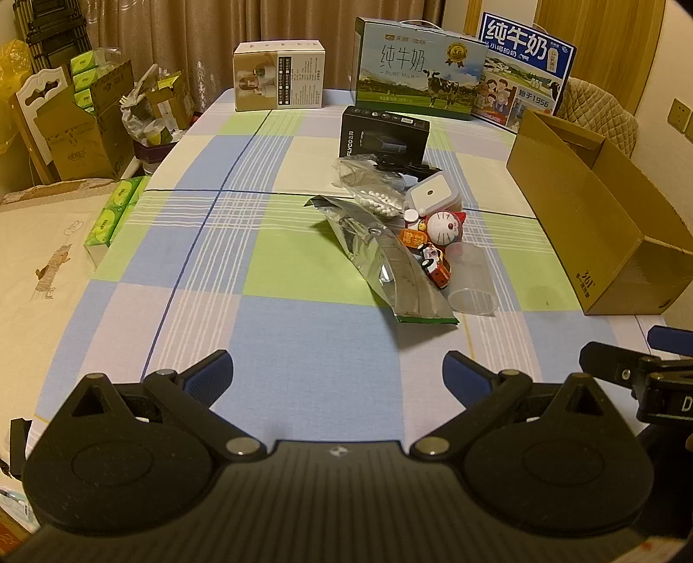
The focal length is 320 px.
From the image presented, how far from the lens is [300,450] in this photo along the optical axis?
5.9 cm

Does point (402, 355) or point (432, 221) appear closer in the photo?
point (402, 355)

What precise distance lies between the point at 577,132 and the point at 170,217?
698mm

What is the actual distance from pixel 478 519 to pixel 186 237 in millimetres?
386

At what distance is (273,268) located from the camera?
33.2 centimetres

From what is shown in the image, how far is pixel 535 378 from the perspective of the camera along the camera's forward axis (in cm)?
26.1

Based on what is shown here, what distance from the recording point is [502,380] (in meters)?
0.09

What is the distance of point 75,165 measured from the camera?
85.4 centimetres

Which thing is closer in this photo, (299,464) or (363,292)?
(299,464)

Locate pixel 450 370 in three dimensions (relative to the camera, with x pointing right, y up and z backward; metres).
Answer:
(0.047, -0.040, -0.126)

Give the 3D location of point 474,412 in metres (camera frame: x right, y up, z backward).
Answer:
(0.034, -0.035, -0.071)

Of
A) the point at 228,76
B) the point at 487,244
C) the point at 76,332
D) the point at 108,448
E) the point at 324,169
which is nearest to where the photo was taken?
the point at 108,448

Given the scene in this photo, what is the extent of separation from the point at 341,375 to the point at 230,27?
165.7 cm

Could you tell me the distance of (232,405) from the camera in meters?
0.23

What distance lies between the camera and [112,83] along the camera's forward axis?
0.82 metres

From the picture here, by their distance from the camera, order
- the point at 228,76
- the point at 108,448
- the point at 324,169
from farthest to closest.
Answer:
the point at 228,76 > the point at 324,169 > the point at 108,448

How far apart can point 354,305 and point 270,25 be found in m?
1.49

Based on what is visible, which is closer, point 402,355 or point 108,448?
point 108,448

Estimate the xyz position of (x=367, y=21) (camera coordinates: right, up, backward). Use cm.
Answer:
(5.5, 49.3, -48.6)

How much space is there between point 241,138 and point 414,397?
19.58 inches

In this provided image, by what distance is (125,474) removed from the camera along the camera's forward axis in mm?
43

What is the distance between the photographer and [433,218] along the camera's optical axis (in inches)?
13.67

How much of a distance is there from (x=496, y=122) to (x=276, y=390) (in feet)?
2.54
